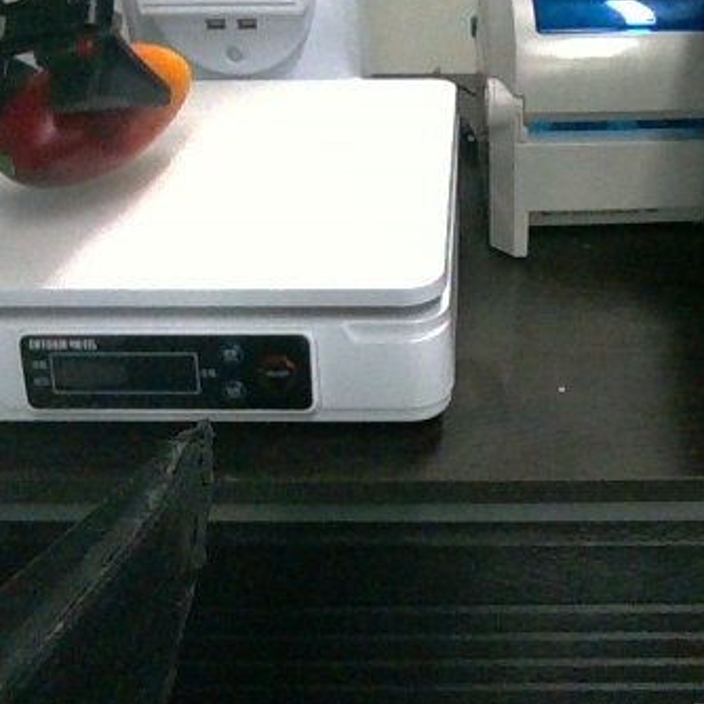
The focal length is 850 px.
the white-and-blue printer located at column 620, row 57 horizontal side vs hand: right
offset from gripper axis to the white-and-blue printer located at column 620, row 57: 0.073 m right, then 0.078 m down
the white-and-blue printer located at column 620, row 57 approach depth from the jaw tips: 0.422 m
